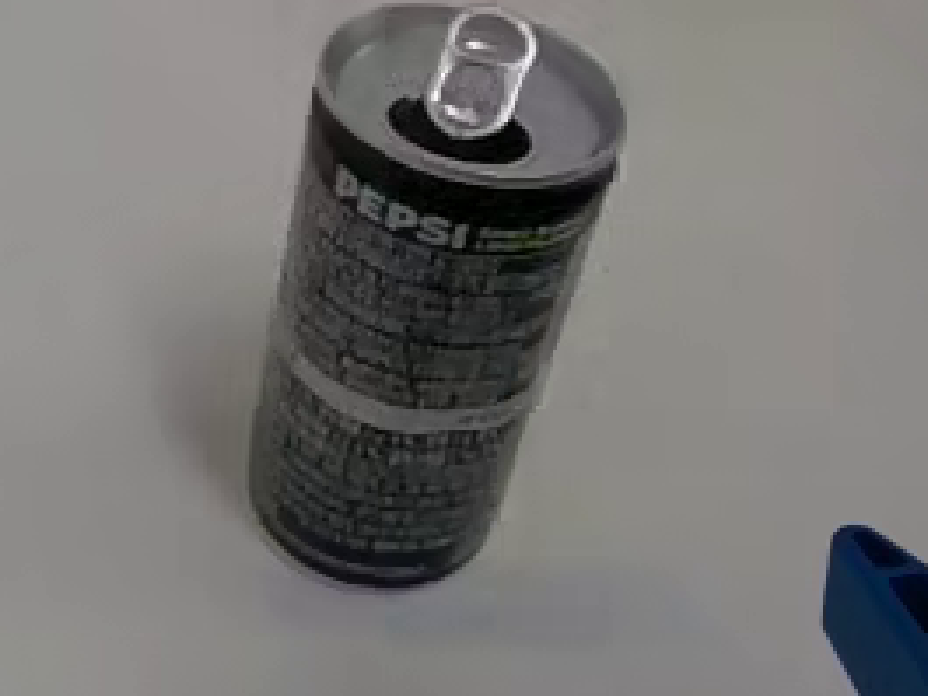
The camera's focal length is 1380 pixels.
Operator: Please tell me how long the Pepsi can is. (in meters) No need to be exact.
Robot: 0.11m or so.
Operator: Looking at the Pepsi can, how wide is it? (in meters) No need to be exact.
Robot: I'd say 0.05m.
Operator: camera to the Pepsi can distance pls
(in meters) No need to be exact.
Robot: It's roughly 0.22m from the lens.
